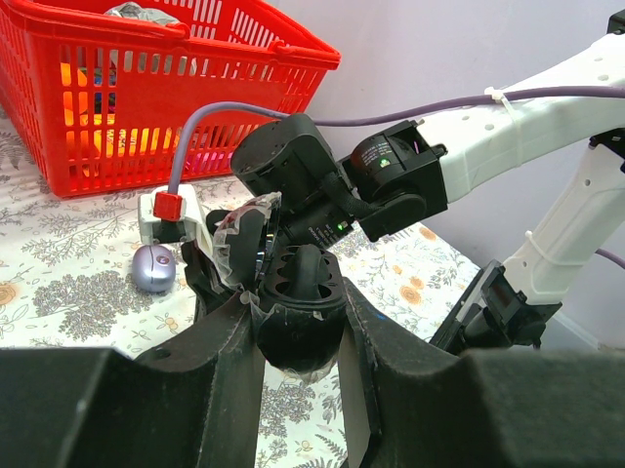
**Question:** How far off is the spot at pixel (562, 92) from whoever took this picture?
**Answer:** 28.4cm

**Question:** The spot at pixel (185, 166) from the spot at pixel (114, 451), distance?
**Answer:** 60.4cm

**Question:** Next, the distance between the spot at pixel (562, 92) and the spot at pixel (246, 349).
**Answer:** 31.9cm

**Question:** The spot at pixel (114, 451) — depth?
**Answer:** 2.8cm

**Question:** Estimate depth: the spot at pixel (291, 154).
**Answer:** 27.7cm

